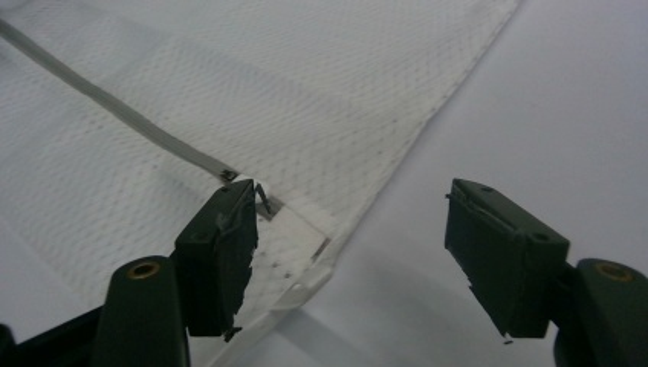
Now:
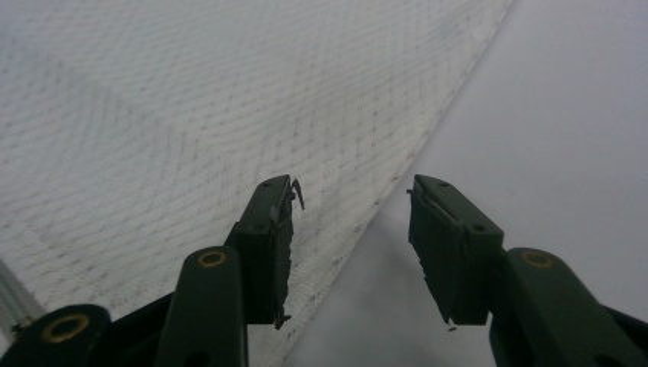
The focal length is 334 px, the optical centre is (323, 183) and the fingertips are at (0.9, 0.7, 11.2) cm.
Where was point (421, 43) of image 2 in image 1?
[458, 21]
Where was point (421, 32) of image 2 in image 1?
[458, 15]
